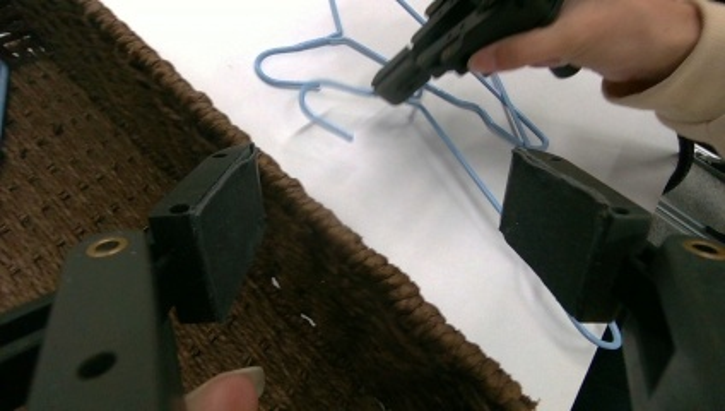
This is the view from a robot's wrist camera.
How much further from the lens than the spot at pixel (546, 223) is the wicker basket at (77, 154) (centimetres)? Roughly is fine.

Approx. 15 cm.

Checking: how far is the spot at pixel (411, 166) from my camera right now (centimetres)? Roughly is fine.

Approx. 29 cm.

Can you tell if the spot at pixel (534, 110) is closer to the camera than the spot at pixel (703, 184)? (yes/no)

Yes.

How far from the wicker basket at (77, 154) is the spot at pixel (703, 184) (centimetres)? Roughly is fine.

Approx. 170 cm.

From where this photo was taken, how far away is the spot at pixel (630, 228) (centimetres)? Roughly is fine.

Approx. 8 cm.

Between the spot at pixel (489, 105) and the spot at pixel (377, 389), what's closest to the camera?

The spot at pixel (377, 389).

